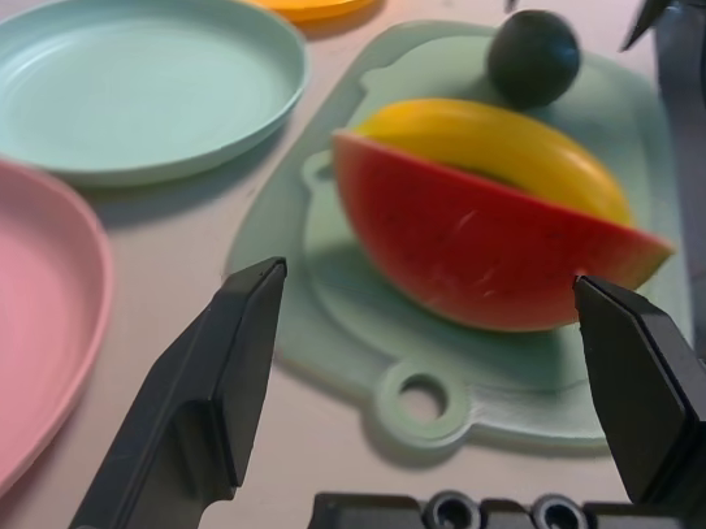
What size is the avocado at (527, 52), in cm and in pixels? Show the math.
Physical size ≈ 5.7 cm
Edge pixels: (501, 26), (565, 90)
Size in the image = √((565 - 501)² + (90 - 26)²) = 91 px
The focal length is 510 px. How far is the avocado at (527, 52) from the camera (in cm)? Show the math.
Distance = focal length · physical size / size in the image = 510 · 5.7 / 91 = 31.9 cm
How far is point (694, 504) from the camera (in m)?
0.082
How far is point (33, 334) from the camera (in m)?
0.184
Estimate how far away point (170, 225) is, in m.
0.231
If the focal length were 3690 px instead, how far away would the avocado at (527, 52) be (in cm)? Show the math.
Distance = focal length · physical size / size in the image = 3690 · 5.7 / 91 = 231.1 cm
